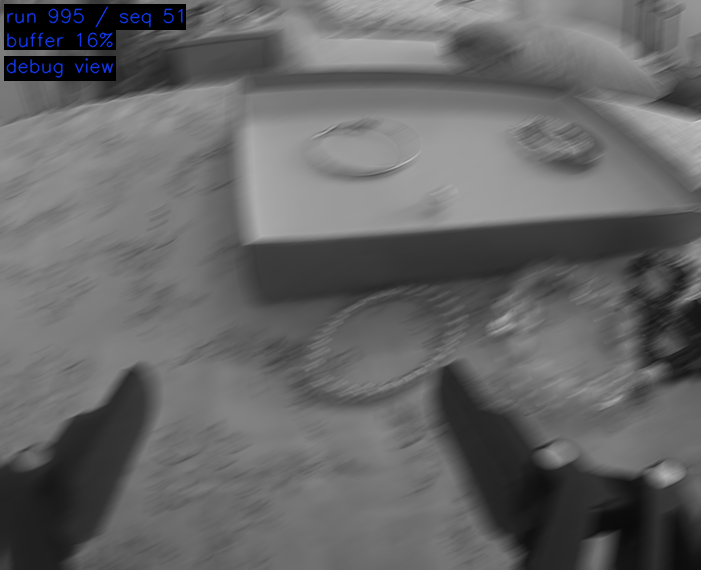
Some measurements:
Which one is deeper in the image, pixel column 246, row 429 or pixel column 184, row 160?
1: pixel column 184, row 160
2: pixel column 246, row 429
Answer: 1: pixel column 184, row 160
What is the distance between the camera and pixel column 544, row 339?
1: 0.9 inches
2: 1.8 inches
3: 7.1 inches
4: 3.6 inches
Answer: 3: 7.1 inches
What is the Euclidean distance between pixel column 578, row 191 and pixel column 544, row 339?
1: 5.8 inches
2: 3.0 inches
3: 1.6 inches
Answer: 1: 5.8 inches
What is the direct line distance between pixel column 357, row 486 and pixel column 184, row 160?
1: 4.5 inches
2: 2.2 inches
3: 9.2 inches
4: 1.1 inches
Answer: 3: 9.2 inches
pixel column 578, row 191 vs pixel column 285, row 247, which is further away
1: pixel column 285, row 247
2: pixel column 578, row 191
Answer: 2: pixel column 578, row 191
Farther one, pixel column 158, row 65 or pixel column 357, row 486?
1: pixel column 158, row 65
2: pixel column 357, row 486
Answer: 1: pixel column 158, row 65
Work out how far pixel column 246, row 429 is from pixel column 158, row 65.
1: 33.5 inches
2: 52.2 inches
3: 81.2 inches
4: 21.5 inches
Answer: 3: 81.2 inches
